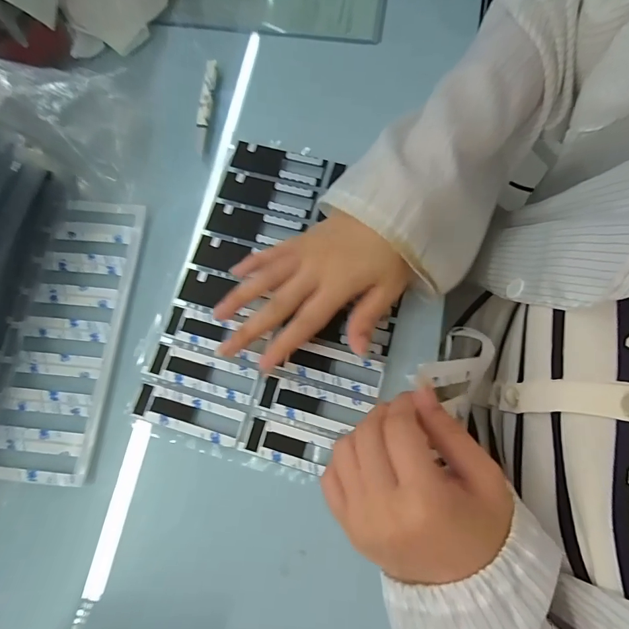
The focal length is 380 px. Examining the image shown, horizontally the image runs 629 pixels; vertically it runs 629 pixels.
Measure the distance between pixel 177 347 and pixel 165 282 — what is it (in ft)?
0.20

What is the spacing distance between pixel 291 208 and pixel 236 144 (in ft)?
0.27

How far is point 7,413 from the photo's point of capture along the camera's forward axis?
0.977ft

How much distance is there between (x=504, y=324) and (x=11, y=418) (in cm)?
41.3

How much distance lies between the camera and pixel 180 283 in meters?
0.32

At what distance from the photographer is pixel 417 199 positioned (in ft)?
0.83

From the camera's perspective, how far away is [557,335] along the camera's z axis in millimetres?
254

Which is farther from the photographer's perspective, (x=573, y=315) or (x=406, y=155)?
(x=406, y=155)

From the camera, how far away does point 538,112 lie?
11.97 inches

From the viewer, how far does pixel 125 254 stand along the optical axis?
0.33 metres

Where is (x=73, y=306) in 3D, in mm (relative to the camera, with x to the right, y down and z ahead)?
(-200, -6, 318)

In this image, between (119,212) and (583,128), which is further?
(119,212)

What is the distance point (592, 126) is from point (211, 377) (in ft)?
1.09

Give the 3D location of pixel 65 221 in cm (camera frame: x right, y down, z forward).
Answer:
(-22.0, -8.2, 33.8)

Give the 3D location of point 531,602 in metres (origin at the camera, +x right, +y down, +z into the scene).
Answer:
(0.102, 0.136, 0.181)

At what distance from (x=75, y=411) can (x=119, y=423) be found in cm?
3.6

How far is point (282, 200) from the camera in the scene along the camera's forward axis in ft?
1.11

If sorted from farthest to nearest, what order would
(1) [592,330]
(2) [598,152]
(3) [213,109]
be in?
1. (3) [213,109]
2. (2) [598,152]
3. (1) [592,330]

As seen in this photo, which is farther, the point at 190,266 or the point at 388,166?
the point at 190,266

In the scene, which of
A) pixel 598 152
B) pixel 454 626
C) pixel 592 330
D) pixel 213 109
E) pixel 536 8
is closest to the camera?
pixel 454 626

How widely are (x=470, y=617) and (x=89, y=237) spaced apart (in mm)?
376

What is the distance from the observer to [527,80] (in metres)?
0.28

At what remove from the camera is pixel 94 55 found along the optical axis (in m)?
0.39
